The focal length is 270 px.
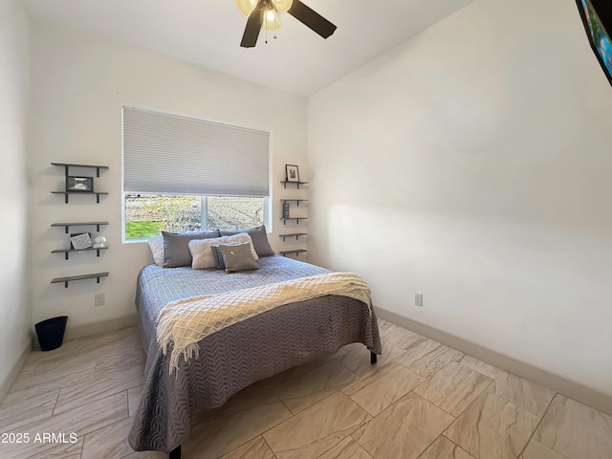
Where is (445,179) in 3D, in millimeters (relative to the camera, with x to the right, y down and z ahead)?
(1244, -449, 2385)

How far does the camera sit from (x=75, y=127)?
8.10 feet

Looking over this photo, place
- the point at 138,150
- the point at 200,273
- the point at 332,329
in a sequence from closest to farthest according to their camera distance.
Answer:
the point at 332,329 < the point at 200,273 < the point at 138,150

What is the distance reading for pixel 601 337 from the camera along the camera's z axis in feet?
5.45

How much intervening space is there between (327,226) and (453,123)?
1.91 metres

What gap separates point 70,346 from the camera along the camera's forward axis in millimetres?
2359

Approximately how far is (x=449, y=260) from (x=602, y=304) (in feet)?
3.08

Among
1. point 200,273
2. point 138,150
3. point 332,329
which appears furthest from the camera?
point 138,150

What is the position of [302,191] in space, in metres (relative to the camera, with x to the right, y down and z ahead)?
(-0.05, -0.57, 4.00)

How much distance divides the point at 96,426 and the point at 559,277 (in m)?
3.02

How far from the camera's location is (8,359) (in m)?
1.82

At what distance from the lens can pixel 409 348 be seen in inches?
93.0

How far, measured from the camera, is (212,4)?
2119mm

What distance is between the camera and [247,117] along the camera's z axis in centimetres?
345

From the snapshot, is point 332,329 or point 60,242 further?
point 60,242

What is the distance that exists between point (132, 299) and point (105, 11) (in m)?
2.61

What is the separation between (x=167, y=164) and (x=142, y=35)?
47.4 inches

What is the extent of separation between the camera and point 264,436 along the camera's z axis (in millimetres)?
1438

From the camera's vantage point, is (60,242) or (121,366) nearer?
(121,366)

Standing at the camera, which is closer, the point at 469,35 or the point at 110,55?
the point at 469,35

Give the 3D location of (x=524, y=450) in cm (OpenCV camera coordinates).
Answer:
(112, 113, 136)

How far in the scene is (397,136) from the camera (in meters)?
2.75

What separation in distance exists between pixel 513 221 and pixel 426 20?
1883mm
